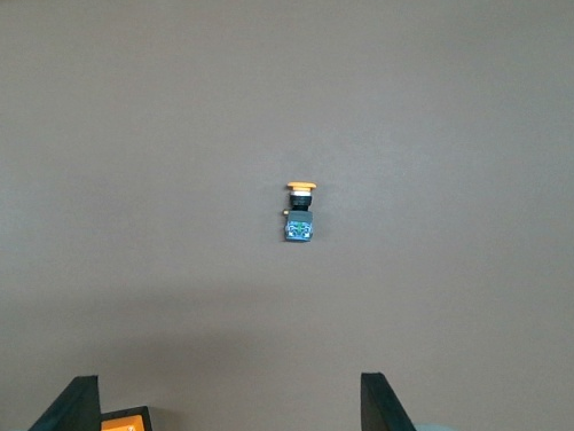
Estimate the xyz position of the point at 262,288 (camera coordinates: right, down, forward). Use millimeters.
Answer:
(-34, 101, 612)

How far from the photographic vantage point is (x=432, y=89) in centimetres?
62.7

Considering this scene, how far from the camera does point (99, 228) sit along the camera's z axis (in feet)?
1.981

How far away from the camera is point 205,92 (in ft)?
2.015

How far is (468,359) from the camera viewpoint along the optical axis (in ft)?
2.038

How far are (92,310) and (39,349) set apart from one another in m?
0.093

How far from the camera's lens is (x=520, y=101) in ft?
2.073

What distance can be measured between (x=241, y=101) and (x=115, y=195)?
0.720ft

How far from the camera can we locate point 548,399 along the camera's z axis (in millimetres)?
624

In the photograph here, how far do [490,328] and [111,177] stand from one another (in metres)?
0.566

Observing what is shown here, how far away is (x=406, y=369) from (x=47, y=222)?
539mm

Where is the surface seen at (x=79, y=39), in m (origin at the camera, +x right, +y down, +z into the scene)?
(-0.293, -0.249, 0.609)

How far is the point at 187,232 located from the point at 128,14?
1.044 ft

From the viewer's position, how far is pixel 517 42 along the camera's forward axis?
633 millimetres

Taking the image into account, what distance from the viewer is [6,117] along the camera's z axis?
60.2 cm

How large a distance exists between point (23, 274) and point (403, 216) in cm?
53.8

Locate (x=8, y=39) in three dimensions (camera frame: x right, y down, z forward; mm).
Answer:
(-396, -250, 604)

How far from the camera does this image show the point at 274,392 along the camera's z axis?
1.997ft
